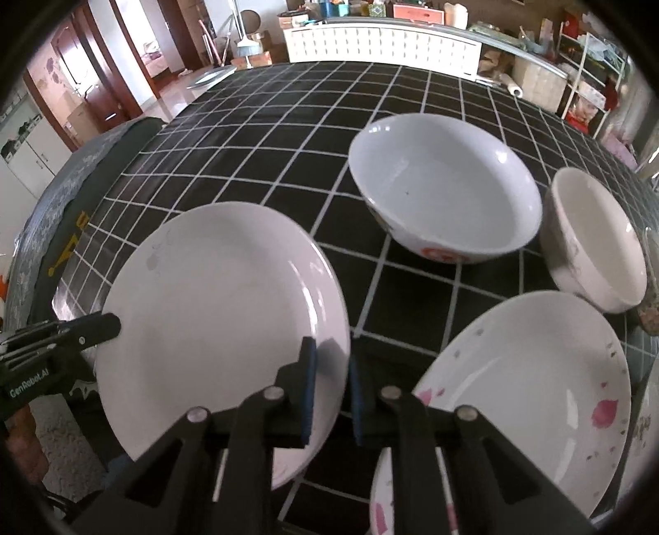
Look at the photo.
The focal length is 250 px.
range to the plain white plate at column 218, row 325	14 centimeters.
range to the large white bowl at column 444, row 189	16 centimeters.
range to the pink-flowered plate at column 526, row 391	10 centimeters.
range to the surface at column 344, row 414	12 centimeters.
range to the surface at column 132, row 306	15 centimeters.
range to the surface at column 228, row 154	23 centimeters.
